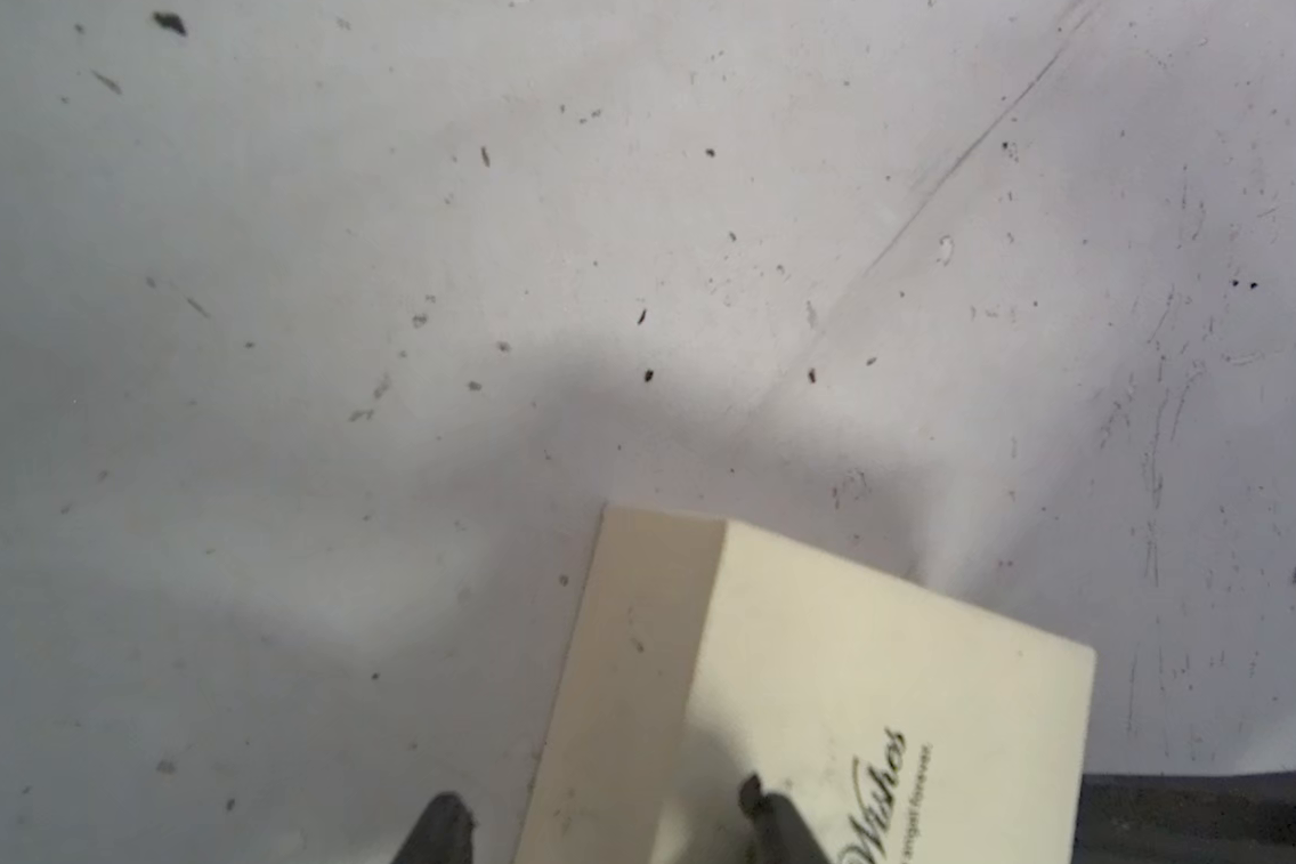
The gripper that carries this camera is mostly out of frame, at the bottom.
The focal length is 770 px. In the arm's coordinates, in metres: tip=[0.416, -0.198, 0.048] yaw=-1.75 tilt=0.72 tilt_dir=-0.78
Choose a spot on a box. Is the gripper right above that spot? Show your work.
Box: pixel (753, 657)
Spot straight below the gripper: (619, 838)
Gap right in the image ≈ 0.016 m
Gap up in the image ≈ 0.020 m
Image right, in the arm's axes = (cos(yaw), sin(yaw)) = (cos(-1.75), sin(-1.75)) = (-0.178, -0.984)
Image up, in the arm's axes = (-sin(yaw), cos(yaw)) = (0.984, -0.178)
Move = gap right × image right + gap up × image up = 0.016 × (-0.178, -0.984) + 0.020 × (0.984, -0.178) = (0.017, -0.019) m
New position = tip + move = (0.416, -0.198) + (0.017, -0.019) = (0.433, -0.217) m
Distance to move = √(0.017² + (-0.019)²) = 0.025 m
Lined up (within 0.02 m)? 0.025 ≥ 0.02, so no
